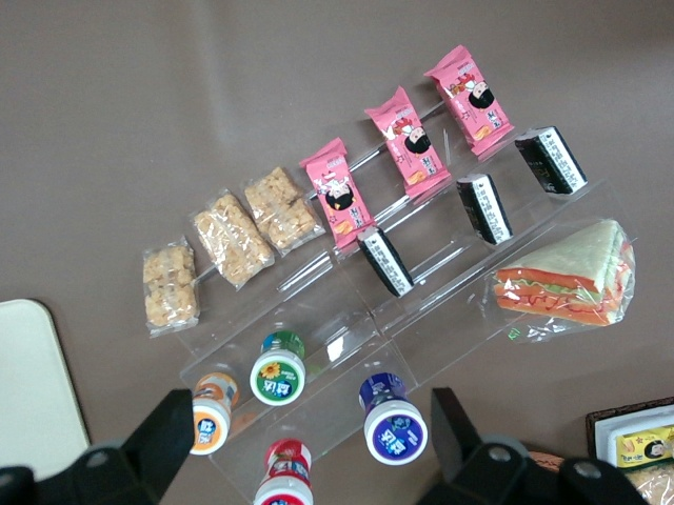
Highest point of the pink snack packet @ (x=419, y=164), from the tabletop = 68 millimetres.
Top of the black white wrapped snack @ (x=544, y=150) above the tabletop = 144 millimetres.
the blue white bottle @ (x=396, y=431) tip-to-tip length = 90 millimetres.
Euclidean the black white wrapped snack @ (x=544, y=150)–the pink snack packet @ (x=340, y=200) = 228 millimetres.
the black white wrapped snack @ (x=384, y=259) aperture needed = 30 millimetres.
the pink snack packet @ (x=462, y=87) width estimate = 51 millimetres.
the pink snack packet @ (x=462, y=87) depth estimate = 481 millimetres.
